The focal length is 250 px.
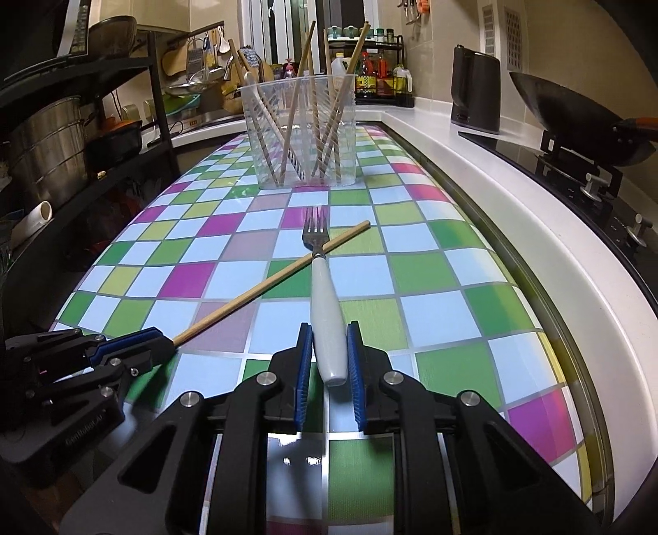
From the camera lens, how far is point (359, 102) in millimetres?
1002

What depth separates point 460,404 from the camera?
2.47 inches

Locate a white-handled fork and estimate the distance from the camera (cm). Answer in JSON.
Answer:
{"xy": [325, 305], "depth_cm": 14.0}

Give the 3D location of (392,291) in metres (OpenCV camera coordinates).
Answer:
(0.046, 0.015, 0.180)

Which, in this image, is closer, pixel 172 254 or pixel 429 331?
pixel 429 331

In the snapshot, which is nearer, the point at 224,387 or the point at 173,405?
the point at 173,405

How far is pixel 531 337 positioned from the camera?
129 millimetres

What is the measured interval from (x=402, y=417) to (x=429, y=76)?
1110 millimetres

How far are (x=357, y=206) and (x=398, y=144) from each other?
351 mm

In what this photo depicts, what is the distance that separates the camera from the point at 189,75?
3.197 feet

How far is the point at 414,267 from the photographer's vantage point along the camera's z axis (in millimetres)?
196

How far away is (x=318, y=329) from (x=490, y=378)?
4.18 inches

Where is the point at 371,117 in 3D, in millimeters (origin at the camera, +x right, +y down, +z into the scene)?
(145, -518, 741)

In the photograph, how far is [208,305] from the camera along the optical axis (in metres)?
0.179

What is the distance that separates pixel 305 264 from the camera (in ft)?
0.682

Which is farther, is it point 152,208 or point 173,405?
point 152,208

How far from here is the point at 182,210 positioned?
12.38 inches

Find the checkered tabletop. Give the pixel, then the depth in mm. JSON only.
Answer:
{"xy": [436, 313], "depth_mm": 159}

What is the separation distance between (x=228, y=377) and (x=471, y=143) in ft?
1.650

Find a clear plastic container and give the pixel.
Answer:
(299,136)
